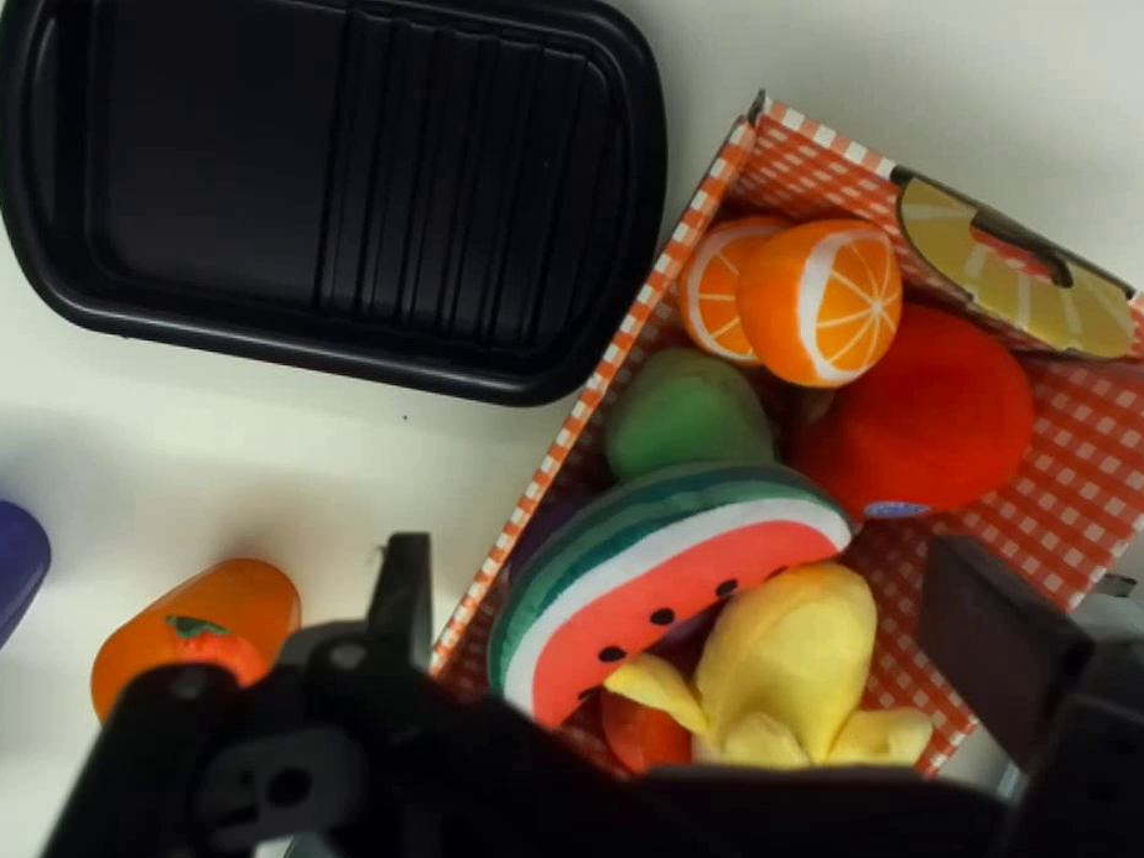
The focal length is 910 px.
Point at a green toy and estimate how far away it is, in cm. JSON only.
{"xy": [691, 415], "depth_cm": 32.8}
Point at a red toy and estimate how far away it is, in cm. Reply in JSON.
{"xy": [932, 415], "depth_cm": 30.4}
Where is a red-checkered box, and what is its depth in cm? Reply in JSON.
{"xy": [1124, 447], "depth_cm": 30.4}
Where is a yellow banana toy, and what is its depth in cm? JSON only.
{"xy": [796, 645], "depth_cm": 31.1}
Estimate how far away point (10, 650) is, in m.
0.455
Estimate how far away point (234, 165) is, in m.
0.376
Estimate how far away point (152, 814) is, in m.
0.087
